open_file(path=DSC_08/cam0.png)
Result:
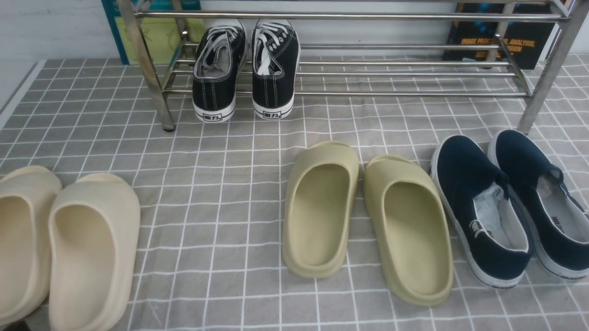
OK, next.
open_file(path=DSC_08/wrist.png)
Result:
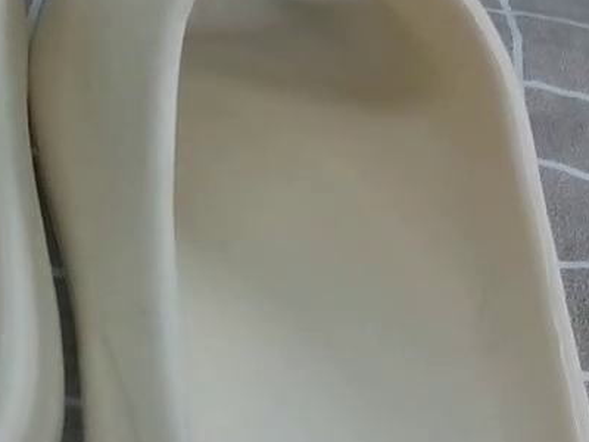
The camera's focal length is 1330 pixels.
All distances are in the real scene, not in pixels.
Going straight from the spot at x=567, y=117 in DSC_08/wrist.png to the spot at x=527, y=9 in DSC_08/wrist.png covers 58 millimeters.
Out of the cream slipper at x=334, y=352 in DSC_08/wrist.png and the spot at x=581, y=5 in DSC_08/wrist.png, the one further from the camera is the spot at x=581, y=5 in DSC_08/wrist.png.
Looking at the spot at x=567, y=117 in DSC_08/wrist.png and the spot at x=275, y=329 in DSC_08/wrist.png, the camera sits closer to the spot at x=275, y=329 in DSC_08/wrist.png.
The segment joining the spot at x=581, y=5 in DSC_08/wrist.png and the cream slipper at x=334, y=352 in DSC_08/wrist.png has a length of 220 millimeters.
